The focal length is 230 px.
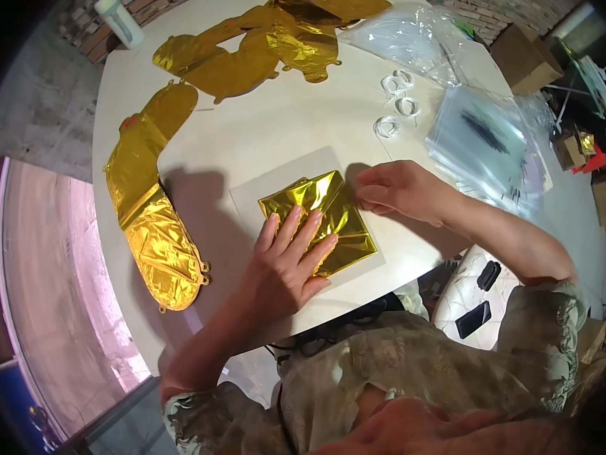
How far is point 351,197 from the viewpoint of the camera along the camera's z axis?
327mm

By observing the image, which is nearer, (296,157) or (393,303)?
(296,157)

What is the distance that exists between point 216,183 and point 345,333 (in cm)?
31.5

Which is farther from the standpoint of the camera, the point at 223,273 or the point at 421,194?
the point at 223,273

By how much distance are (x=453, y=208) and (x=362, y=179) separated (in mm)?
133

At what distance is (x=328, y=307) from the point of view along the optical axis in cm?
31.9

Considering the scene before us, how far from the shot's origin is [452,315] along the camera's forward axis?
62.0cm

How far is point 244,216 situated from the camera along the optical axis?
1.112ft

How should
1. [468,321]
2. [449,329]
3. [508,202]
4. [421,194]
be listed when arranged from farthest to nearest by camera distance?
1. [468,321]
2. [449,329]
3. [508,202]
4. [421,194]

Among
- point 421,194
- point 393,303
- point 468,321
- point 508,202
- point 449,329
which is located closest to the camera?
point 421,194

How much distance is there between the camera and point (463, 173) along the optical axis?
320mm

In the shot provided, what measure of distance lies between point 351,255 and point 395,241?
0.337 ft

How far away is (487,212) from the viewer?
0.192 metres

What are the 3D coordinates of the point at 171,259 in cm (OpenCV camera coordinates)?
(-21.3, 4.7, 33.2)

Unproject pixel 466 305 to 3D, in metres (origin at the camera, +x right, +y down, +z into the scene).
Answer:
(0.554, 0.260, 0.618)

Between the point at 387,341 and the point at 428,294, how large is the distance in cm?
87.0

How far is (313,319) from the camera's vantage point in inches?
12.52

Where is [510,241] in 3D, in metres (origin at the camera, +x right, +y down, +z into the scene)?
(0.229, 0.012, 0.183)

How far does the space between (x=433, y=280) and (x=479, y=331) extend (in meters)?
0.410

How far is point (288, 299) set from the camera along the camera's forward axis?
291 mm

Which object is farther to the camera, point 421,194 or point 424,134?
point 424,134

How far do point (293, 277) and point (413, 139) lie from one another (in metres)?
0.289

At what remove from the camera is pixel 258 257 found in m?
0.308
